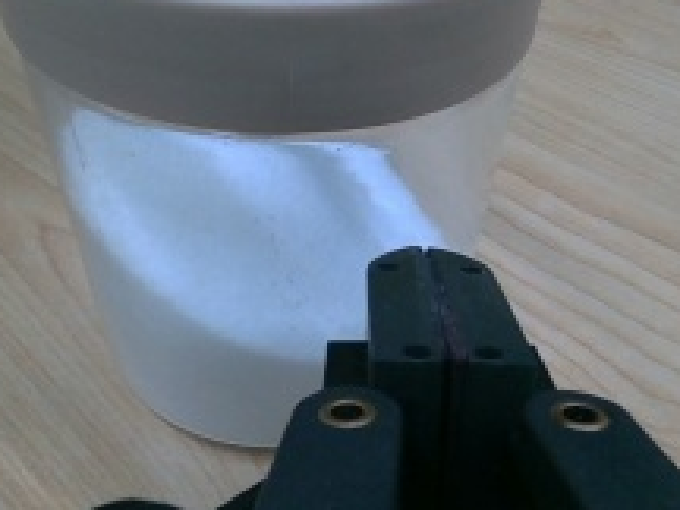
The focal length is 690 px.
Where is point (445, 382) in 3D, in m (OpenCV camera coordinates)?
(0.013, 0.015, 0.081)

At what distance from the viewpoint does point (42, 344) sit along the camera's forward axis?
0.500 ft

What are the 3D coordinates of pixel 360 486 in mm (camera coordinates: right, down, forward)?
(2, 21, 61)

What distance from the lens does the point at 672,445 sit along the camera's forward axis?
0.458ft

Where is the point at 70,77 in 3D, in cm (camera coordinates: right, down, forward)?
(-3.2, -2.1, 8.4)

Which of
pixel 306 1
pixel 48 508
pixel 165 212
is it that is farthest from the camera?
pixel 48 508

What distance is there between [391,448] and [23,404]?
103mm

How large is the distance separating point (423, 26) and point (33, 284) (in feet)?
0.411

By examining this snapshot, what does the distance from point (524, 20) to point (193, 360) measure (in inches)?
2.92

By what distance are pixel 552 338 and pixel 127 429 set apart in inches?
3.81

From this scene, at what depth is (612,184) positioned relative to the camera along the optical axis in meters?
0.205

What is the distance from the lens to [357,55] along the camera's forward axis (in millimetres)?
76

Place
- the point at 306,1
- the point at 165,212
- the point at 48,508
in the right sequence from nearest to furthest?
the point at 306,1, the point at 165,212, the point at 48,508

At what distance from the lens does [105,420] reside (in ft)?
0.455

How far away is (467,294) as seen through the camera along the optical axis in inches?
3.66

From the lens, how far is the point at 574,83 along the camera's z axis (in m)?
0.248

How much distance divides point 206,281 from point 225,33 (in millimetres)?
43

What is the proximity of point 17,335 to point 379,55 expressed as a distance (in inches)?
4.55

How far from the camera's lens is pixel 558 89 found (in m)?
0.244

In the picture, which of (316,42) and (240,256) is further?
(240,256)

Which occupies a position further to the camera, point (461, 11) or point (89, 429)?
point (89, 429)

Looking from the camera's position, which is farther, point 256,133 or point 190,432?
point 190,432

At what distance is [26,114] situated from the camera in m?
0.217
